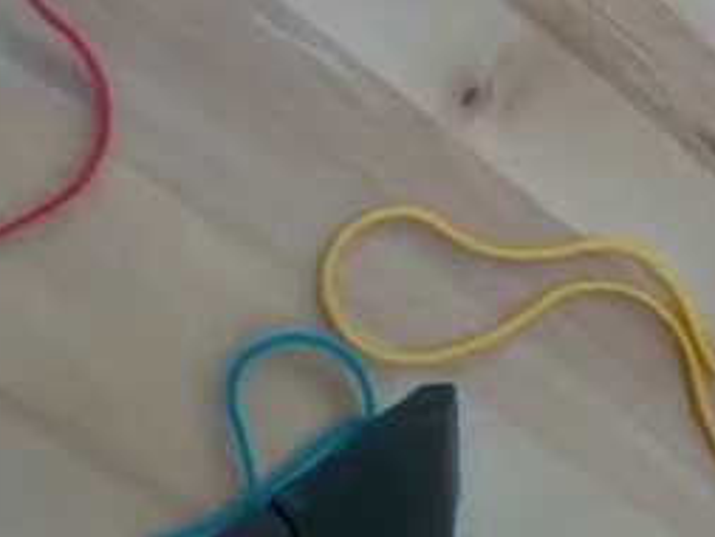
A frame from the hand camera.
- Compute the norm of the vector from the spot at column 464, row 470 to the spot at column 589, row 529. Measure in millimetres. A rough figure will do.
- 35 millimetres
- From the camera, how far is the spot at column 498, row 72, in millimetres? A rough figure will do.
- 200 millimetres
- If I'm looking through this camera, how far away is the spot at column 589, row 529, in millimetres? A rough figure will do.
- 207 millimetres
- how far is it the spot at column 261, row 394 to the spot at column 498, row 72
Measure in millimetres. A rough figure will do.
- 84 millimetres
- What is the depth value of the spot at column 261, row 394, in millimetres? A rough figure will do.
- 188 millimetres
